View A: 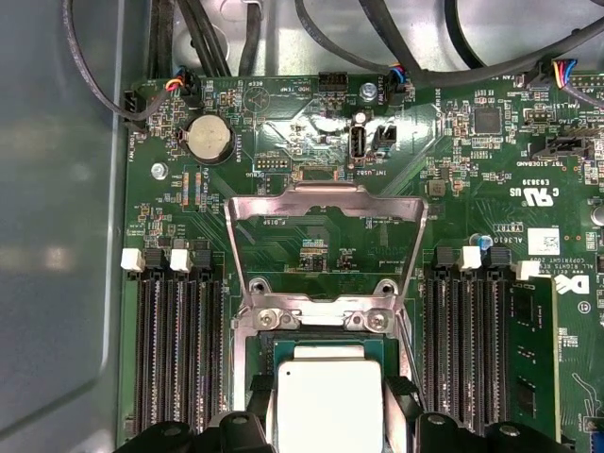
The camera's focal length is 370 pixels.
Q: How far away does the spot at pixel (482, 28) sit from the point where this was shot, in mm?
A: ~179 mm
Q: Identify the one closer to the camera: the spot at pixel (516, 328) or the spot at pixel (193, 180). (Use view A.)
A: the spot at pixel (516, 328)
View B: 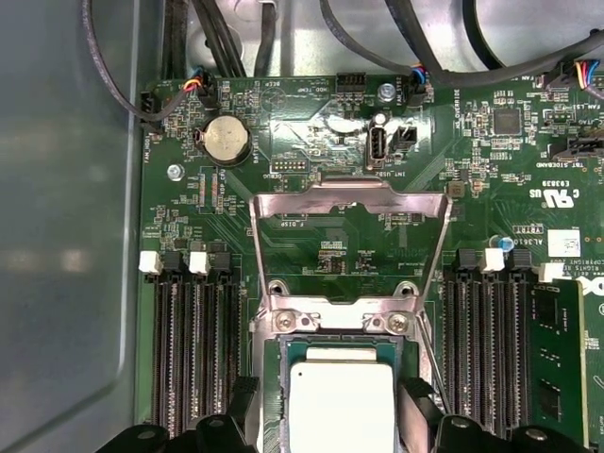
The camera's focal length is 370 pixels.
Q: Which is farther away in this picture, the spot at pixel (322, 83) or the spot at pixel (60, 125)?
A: the spot at pixel (322, 83)
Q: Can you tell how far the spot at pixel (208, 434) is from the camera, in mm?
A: ~94 mm
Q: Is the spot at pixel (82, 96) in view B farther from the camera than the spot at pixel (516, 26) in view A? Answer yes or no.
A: no
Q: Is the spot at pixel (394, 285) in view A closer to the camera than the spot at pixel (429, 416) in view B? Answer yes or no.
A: no
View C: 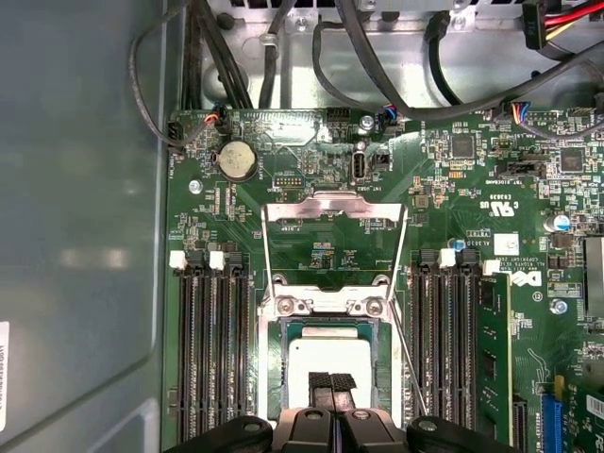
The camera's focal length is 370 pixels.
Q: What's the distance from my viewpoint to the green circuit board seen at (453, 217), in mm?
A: ~201 mm
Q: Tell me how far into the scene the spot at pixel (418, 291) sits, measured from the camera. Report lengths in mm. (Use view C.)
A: ~196 mm
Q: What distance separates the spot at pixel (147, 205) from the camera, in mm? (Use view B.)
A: ~169 mm
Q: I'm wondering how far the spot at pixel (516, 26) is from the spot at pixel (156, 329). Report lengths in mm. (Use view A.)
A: ~221 mm
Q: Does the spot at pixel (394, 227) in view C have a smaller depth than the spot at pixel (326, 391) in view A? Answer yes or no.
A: no
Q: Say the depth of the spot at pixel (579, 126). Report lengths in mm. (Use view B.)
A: ~159 mm
